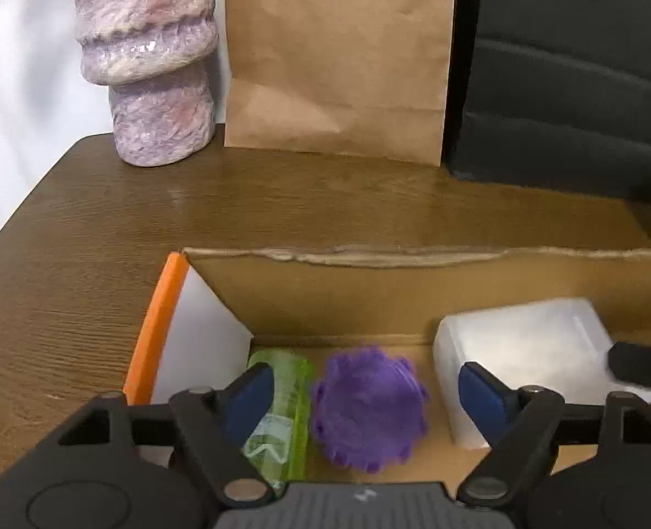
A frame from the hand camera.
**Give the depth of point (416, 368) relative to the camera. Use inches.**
About 8.2 in.

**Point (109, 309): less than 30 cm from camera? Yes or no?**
yes

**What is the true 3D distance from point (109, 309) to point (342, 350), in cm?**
Approximately 15.6 cm.

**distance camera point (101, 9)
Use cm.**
Approximately 24.4 cm.

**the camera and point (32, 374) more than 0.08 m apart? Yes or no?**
yes

